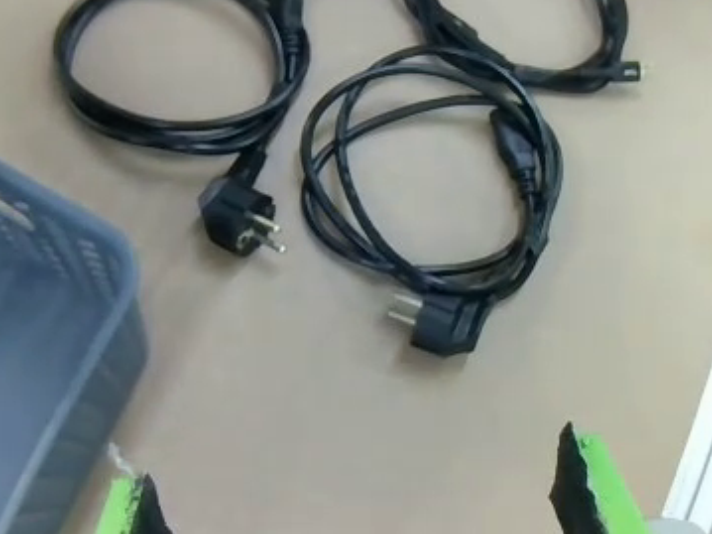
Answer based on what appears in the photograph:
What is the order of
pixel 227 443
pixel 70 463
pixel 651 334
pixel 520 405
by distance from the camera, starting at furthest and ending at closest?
1. pixel 651 334
2. pixel 520 405
3. pixel 227 443
4. pixel 70 463

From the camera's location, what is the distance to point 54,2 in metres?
0.435

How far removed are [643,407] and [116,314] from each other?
1.026 ft

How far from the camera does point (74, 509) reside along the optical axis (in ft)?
1.134

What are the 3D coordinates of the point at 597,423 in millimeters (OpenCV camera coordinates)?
(143, 92, 403)

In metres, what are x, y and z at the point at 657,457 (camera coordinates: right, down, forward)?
(0.184, 0.115, 0.403)

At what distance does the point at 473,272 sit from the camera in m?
0.417

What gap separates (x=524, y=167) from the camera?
1.412 ft

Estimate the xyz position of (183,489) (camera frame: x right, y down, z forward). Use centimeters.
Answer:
(-9.2, 11.7, 36.1)

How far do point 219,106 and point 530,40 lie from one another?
0.718ft

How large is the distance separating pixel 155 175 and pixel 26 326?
0.115 m

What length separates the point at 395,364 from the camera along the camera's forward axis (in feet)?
1.301

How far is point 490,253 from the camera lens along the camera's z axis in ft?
1.396

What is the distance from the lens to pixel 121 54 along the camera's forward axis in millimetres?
430

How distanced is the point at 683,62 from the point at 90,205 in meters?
0.431

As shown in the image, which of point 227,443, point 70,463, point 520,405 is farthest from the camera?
point 520,405

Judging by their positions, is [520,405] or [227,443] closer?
[227,443]

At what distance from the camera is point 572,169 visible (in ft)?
1.477

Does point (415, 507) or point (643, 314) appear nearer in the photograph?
point (415, 507)

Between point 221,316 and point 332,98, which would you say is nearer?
point 221,316

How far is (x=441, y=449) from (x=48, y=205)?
242 millimetres

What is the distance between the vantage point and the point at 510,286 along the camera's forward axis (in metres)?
0.408

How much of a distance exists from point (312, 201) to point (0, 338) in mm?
195
